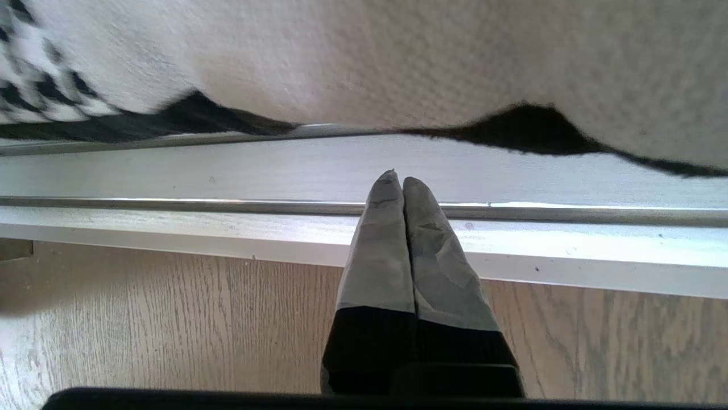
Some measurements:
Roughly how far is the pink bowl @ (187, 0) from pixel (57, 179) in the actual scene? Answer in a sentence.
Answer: I don't see a pink bowl.
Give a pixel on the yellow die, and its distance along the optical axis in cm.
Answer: I can't spot any yellow die.
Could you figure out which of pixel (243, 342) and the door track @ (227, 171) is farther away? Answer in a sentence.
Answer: Pixel (243, 342), it's more distant.
